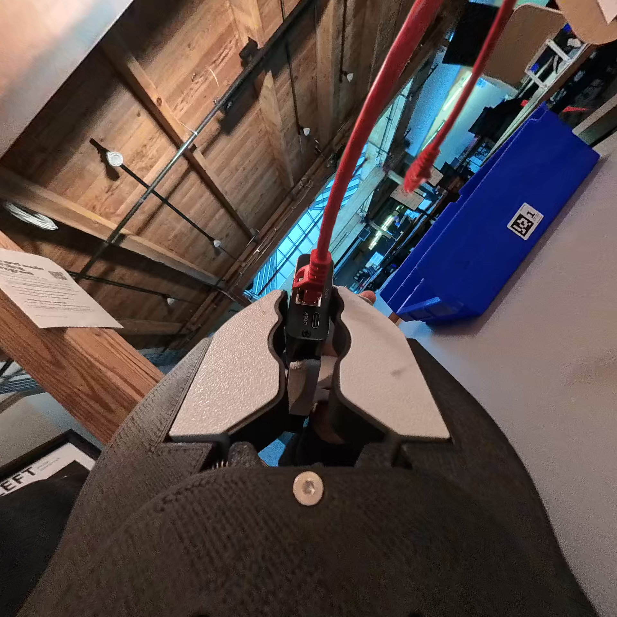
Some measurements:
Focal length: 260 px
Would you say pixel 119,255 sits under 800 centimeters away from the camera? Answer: yep
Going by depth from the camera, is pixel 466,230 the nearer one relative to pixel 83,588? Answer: nope
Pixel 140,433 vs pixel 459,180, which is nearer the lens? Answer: pixel 140,433
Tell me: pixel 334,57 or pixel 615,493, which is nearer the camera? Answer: pixel 615,493
